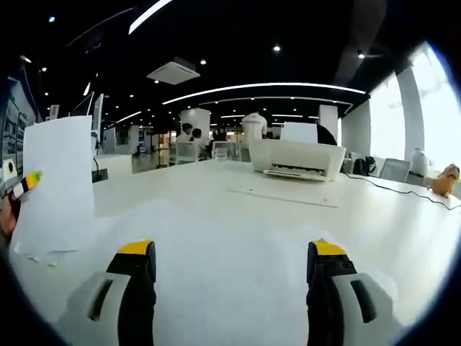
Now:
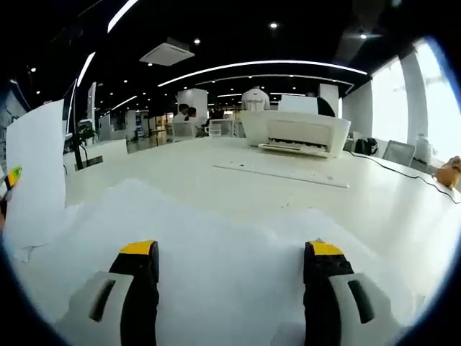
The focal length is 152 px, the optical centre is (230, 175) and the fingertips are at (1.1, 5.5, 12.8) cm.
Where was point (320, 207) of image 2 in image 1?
[319, 226]
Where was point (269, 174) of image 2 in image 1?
[272, 198]
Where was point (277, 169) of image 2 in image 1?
[280, 193]
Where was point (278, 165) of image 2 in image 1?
[280, 189]
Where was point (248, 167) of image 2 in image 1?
[254, 191]
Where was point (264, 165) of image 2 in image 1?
[268, 189]
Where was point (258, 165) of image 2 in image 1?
[263, 189]
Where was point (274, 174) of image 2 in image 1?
[277, 197]
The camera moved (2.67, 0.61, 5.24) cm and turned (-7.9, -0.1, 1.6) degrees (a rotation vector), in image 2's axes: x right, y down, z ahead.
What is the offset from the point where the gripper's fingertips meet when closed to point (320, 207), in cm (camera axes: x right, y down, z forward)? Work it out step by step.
Match in image 1: (319, 226)
Lens distortion: too large to triangulate
Depth ≈ 17.5 cm
Right of the camera ≈ 12.1 cm
Down from the camera ≈ 4.4 cm
Offset = (right, down, depth) - fingertips = (12.1, 4.4, 17.5) - (1.1, 5.5, 12.8) = (11.0, -1.1, 4.7) cm
Would the fingertips close on that exact spot? no
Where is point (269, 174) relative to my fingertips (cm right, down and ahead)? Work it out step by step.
Match in image 1: (272, 198)
Lens distortion: small
Corrected for the turn = (272, 198) rotated by (7.9, 0.1, -1.6) degrees = (272, 176)
Disparity in x = 272 - 269 = 3 px, too small to triangulate
Depth ≈ 29.9 cm
Right of the camera ≈ 7.7 cm
Down from the camera ≈ 0.0 cm
Offset = (right, down, depth) - fingertips = (7.7, 0.0, 29.9) - (1.1, 5.5, 12.8) = (6.6, -5.5, 17.1) cm
Would the fingertips close on that exact spot? no
